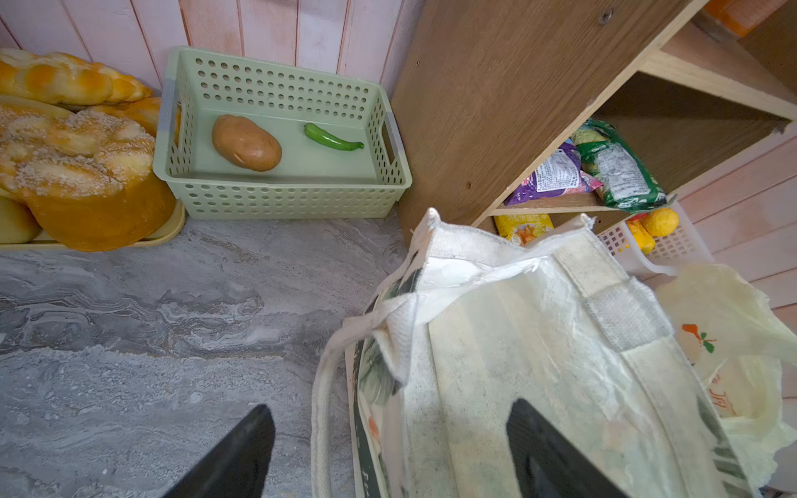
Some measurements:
To look directly at the potato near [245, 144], should a person facing the camera head-on turn left or right?
right
Seen through the back of a slide of this image, which side holds the potato, left or right?
right
On which side should I place a label so it stays clear of the green basket near [228, 196], right or left?
right
Suppose someone pokes the green basket near [228, 196] so it slides left in the picture; does it go toward the centre or away from the centre of the frame?
away from the centre
